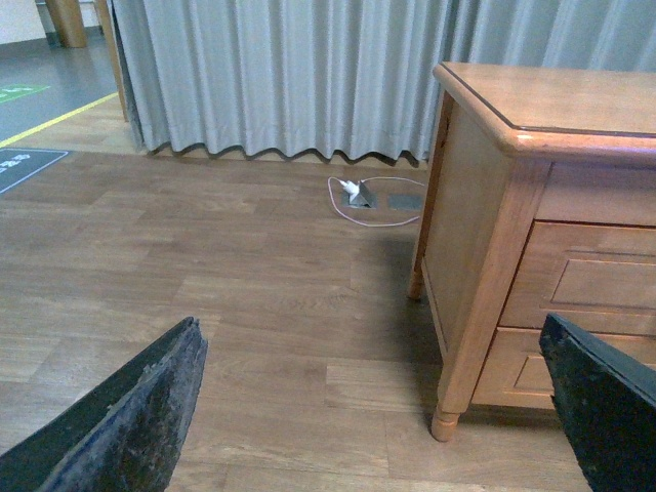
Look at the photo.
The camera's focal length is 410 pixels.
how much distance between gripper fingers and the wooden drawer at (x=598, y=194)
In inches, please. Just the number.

16.0

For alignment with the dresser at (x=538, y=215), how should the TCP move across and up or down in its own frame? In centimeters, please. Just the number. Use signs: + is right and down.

[+21.0, +11.2]

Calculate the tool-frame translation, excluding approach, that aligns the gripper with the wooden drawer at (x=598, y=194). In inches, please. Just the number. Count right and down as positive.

[+10.3, +3.4]

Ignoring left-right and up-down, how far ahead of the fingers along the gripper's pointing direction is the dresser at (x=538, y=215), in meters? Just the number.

0.306

